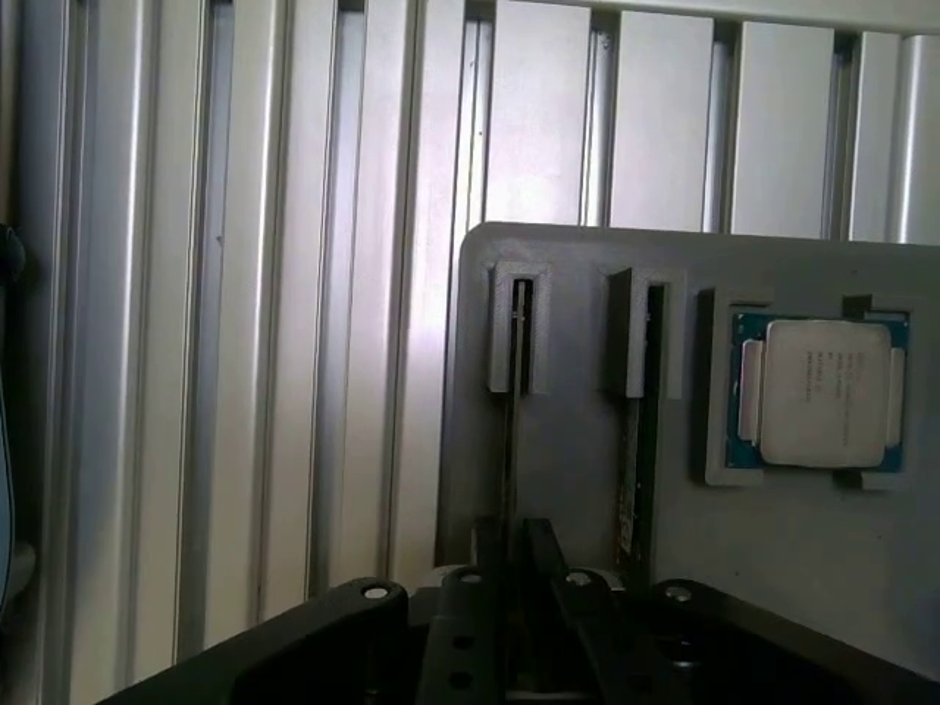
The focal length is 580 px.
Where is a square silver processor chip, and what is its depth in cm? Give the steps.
Pixel: (827, 367)
Edges: (820, 468), (830, 321)
Span in the image = √((830 - 820)² + (468 - 321)²) = 147 px
Actual span ≈ 4.2 cm
Distance = focal length × actual span / span in the image = 580 × 4.2 / 147 = 16.6 cm
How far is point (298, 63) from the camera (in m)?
0.179
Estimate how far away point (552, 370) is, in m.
0.176
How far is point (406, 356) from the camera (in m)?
0.182
